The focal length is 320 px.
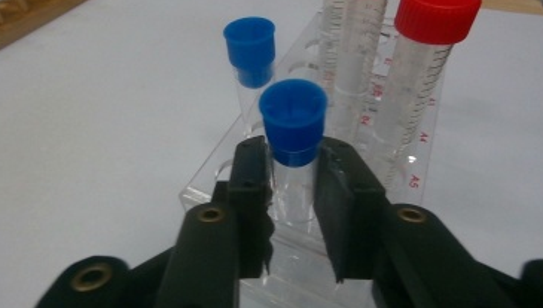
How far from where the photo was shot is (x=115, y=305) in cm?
5.3

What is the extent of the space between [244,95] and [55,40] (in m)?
0.326

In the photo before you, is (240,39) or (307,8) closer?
(240,39)

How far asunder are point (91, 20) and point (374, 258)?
39.2 cm

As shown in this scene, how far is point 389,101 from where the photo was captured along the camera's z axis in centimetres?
12.1

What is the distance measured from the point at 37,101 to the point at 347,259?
11.35 inches

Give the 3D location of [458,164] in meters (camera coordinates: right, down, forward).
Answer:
(0.121, 0.007, 0.213)

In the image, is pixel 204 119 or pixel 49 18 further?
pixel 49 18

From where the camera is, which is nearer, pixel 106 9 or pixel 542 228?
pixel 542 228

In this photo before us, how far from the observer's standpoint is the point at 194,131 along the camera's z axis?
23.5 cm

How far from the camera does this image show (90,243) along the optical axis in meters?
0.180

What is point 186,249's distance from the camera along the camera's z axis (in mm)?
61

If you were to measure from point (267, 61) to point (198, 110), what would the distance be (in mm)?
156

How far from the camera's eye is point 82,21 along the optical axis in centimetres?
34.7

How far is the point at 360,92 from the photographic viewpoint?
0.151 m

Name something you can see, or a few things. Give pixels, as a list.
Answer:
- clear rack [207, 183]

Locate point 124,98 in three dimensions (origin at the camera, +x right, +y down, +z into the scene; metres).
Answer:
(-0.122, -0.045, 0.260)

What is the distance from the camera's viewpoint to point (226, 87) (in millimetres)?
268
